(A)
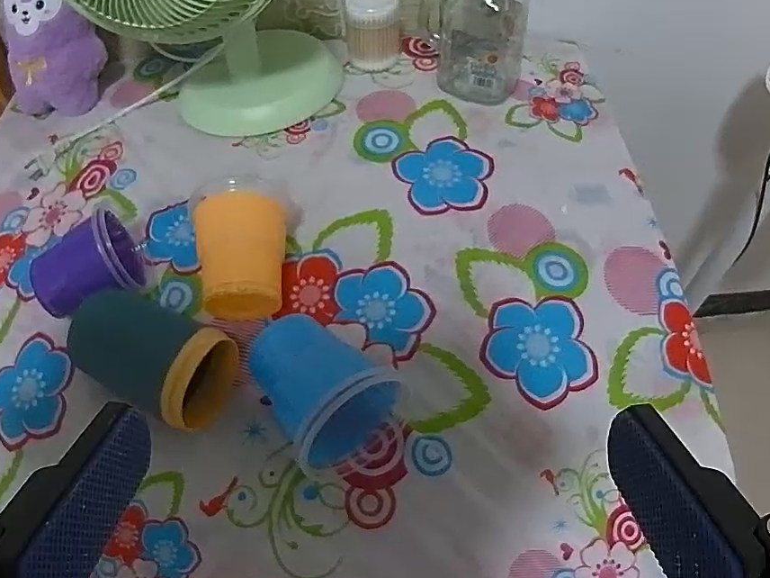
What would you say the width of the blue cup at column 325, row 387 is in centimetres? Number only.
6.2
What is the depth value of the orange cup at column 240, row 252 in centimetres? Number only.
35.4
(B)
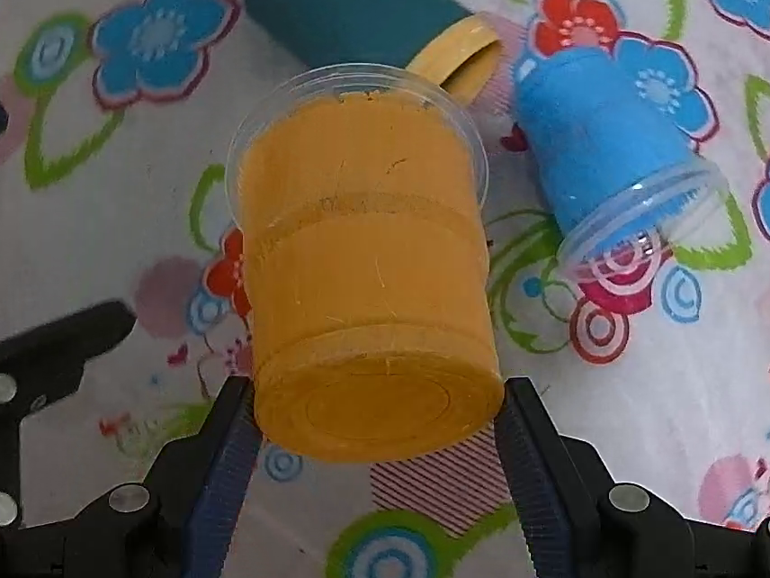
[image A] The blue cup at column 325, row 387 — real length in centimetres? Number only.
9.0
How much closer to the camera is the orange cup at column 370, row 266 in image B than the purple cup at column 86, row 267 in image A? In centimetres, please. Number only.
24.1
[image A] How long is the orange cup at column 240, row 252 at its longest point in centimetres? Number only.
9.0
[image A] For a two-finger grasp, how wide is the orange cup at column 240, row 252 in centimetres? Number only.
6.0
